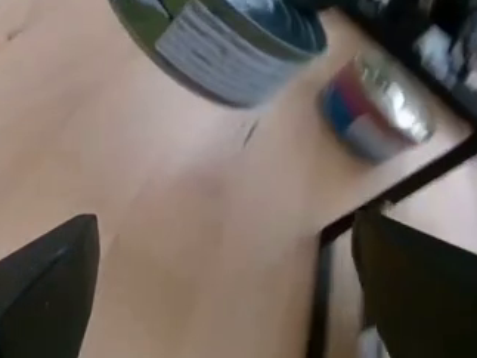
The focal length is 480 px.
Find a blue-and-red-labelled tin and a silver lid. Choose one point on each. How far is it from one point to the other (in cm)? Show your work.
Blue-and-red-labelled tin: at (377, 114), depth: about 33.7 cm
Silver lid: at (387, 85), depth: about 36.2 cm
Difference across the image: about 3.1 cm
Depth difference = 36.2 - 33.7 = 2.5 cm
Distance = sqrt(difference across the image^2 + depth difference^2) = sqrt(3.1^2 + 2.5^2) = 4.0 cm
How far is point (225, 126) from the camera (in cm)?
29.4
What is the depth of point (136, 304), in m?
0.195
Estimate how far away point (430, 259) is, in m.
0.081
